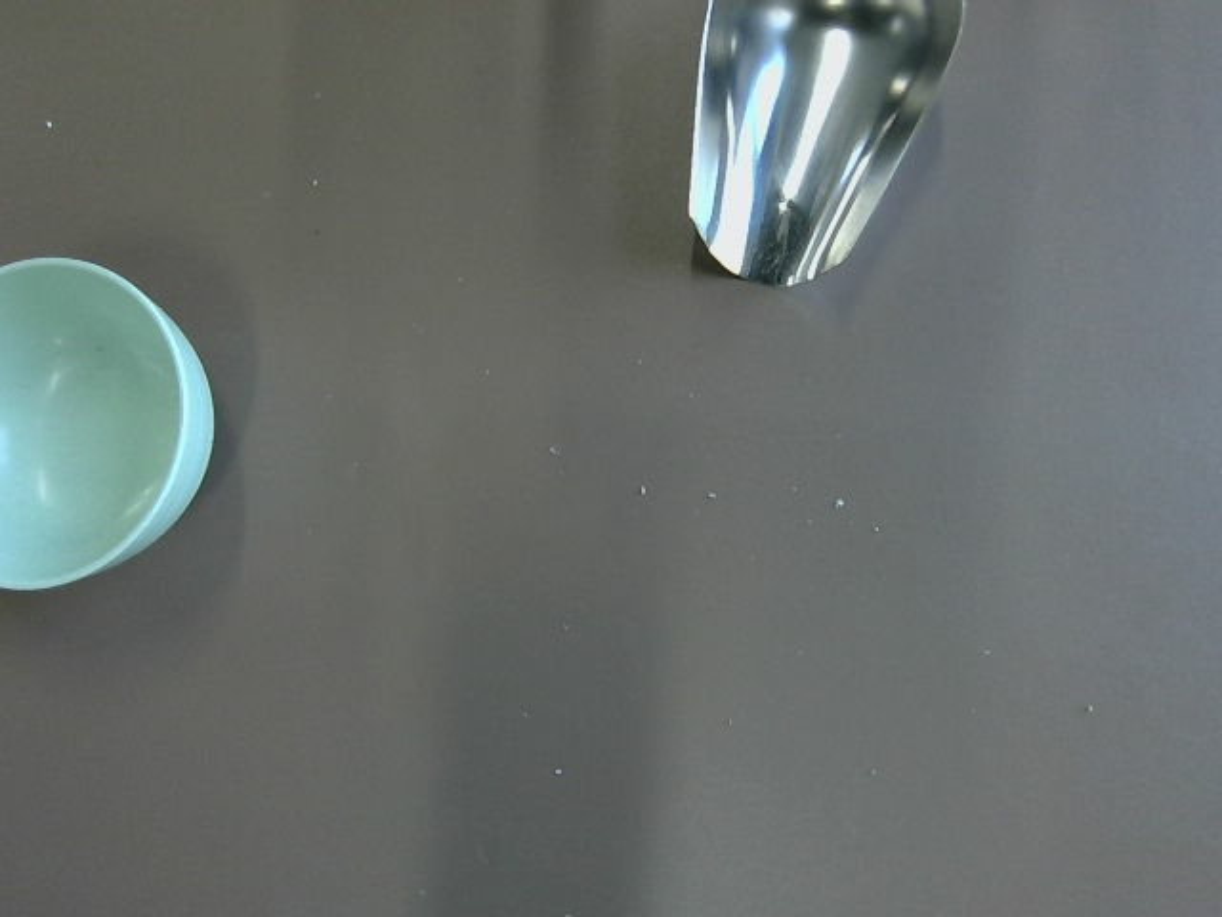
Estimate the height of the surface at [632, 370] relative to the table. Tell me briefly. Its height is 0.0cm.
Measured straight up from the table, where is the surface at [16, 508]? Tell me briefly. It's 2.1cm up.
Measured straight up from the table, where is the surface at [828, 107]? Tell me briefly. It's 2.1cm up.
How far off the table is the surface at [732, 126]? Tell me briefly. Its height is 2.1cm.
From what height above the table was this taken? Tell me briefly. The camera is at 37.0cm.
